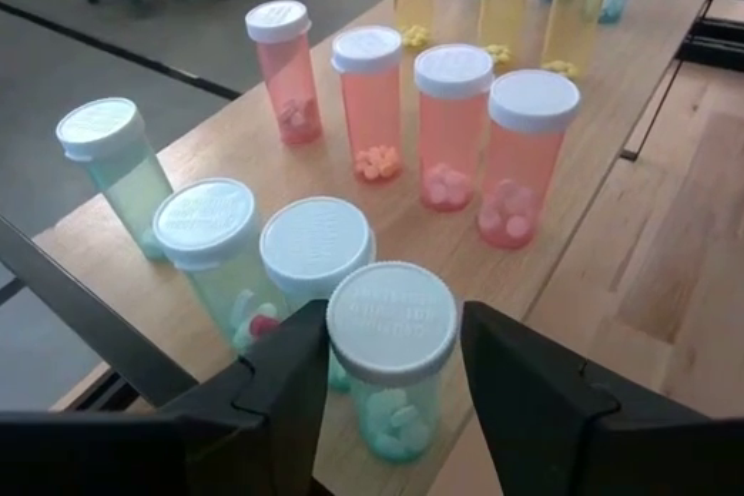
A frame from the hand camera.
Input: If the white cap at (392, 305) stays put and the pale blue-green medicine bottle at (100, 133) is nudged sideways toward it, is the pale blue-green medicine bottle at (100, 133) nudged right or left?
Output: right
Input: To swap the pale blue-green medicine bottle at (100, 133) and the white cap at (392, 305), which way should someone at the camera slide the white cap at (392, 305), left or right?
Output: left
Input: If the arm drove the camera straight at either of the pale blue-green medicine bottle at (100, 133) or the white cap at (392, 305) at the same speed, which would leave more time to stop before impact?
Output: the pale blue-green medicine bottle
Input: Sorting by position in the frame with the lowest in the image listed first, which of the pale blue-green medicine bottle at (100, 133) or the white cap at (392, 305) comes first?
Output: the white cap
